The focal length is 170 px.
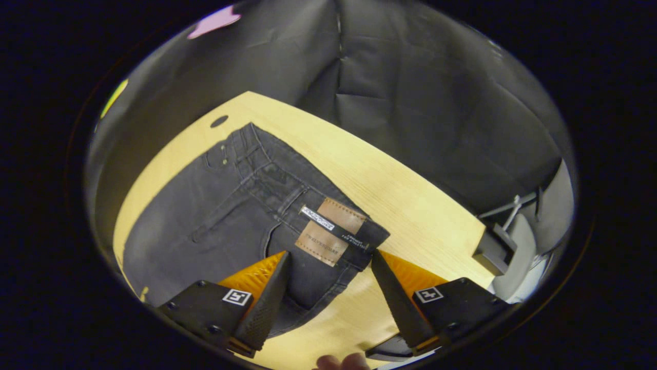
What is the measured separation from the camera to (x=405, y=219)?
0.496ft

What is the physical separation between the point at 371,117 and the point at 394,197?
789mm

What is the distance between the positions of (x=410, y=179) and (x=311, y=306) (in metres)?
0.182

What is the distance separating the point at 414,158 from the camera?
88.0 centimetres

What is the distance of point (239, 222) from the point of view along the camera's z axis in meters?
0.154

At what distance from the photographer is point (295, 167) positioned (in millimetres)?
191

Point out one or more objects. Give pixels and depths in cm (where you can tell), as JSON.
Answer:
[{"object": "waist", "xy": [287, 180], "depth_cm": 17.7}, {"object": "dark box", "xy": [495, 246]}, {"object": "grey chair", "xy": [522, 245]}]

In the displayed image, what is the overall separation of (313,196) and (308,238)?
47mm

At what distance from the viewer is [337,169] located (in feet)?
0.632

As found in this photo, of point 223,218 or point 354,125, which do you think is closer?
point 223,218

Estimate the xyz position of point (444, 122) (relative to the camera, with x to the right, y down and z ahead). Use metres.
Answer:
(0.528, -0.349, 0.566)

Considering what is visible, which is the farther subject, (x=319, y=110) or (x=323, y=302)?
(x=319, y=110)

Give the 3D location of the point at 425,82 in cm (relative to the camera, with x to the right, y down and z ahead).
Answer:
(39.6, -50.2, 46.1)

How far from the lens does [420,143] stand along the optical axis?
76.7cm

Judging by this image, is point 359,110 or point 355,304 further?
point 359,110

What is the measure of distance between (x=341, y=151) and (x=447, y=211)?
155 mm

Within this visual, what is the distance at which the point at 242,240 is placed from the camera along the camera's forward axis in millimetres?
143

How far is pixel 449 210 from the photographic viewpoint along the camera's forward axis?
14.9 centimetres
